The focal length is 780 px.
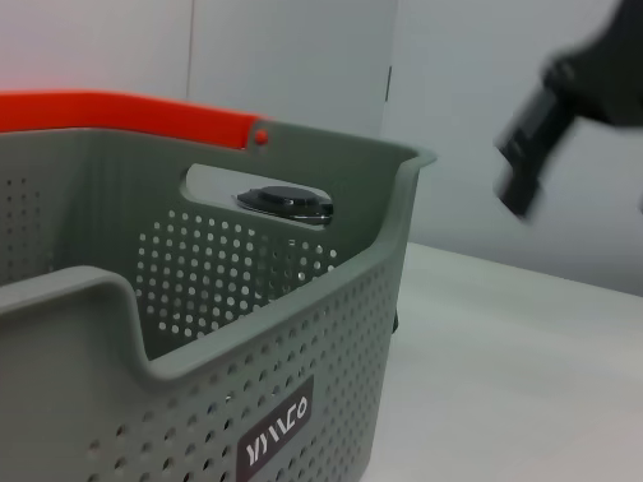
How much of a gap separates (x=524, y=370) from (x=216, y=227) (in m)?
0.282

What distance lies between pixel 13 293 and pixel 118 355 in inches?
1.67

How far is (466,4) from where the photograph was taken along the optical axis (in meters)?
0.918

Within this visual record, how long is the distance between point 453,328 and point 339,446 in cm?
33.8

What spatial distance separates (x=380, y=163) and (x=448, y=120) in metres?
0.528

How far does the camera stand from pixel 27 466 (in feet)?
0.620

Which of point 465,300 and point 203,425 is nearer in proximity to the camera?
point 203,425

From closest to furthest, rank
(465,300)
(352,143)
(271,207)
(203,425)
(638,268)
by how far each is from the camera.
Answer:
1. (203,425)
2. (352,143)
3. (271,207)
4. (465,300)
5. (638,268)

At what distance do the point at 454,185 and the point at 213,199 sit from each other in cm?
38.0

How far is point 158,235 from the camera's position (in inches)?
20.83

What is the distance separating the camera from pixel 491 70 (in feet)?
3.028

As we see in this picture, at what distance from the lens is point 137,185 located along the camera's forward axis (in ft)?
1.721

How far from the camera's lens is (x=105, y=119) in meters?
0.518

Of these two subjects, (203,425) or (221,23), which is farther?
(221,23)

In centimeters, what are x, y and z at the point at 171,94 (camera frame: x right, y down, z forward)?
(-11.8, -11.5, 61.0)

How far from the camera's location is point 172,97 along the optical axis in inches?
24.08

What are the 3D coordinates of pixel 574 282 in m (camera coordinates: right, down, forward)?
(0.282, 0.046, 0.872)

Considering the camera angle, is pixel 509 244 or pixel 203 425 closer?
pixel 203 425

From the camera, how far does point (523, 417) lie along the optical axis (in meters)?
0.549

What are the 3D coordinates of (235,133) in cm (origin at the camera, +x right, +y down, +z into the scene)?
(-5.5, -7.0, 49.9)

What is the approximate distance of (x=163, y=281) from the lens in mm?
534

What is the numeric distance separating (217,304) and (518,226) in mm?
530

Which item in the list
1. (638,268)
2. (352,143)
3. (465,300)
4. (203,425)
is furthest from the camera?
(638,268)
